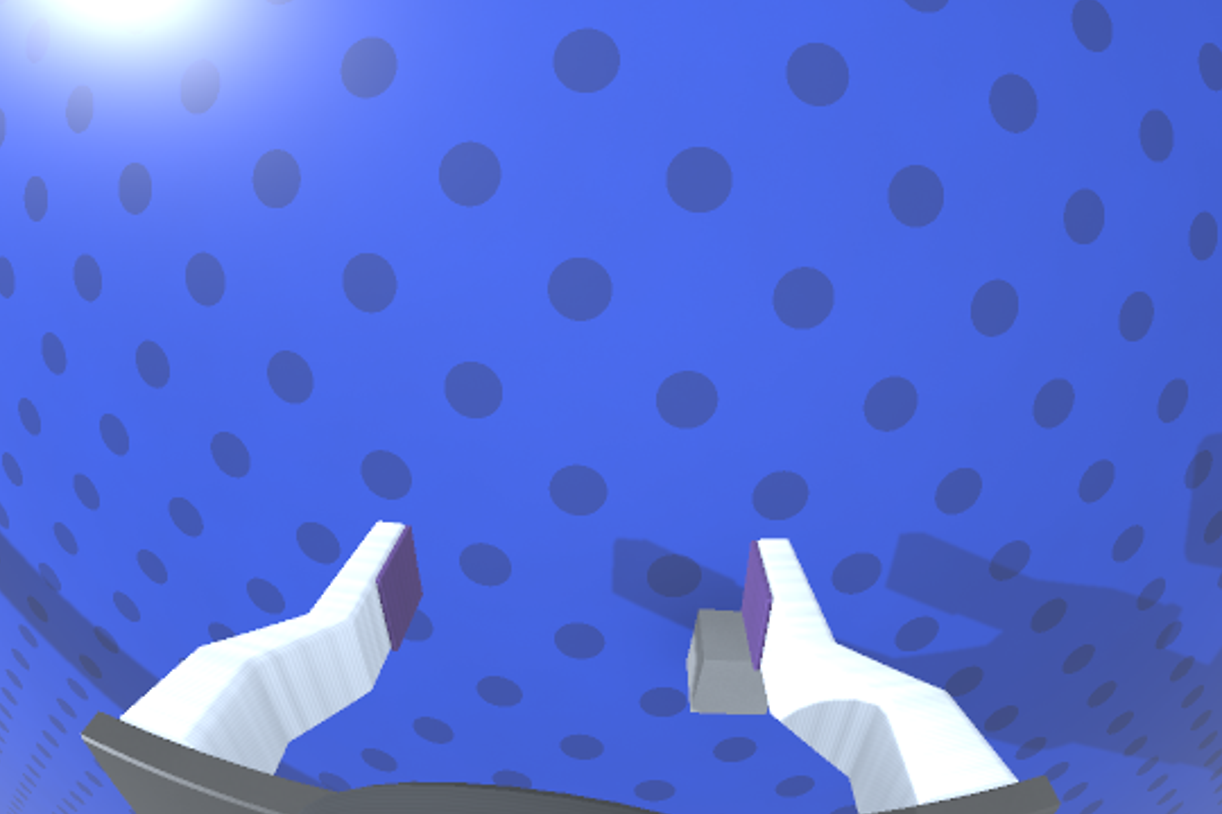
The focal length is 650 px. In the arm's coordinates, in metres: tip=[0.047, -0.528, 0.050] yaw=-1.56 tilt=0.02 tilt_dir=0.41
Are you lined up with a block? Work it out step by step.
Block: pixel (723, 668)
Going straight down, the gripper lands at: (592, 485)
Error right in the image ≈ 0.035 m
Error up in the image ≈ -0.042 m
Image right, in the arm's axes = (cos(yaw), sin(yaw)) = (cos(-1.56), sin(-1.56)) = (0.011, -1.000)
Image up, in the arm's axes = (-sin(yaw), cos(yaw)) = (1.000, 0.011)
Move = error right · image right + error up · image up = 0.035 · (0.011, -1.000) + (-0.042) · (1.000, 0.011) = (-0.042, -0.035) m
Target = tip + move = (0.047, -0.528) + (-0.042, -0.035) = (0.005, -0.563) m
Distance to move = √((-0.042)² + (-0.035)²) = 0.055 m
Lined up (within 0.02 m)? 0.055 ≥ 0.02, so no
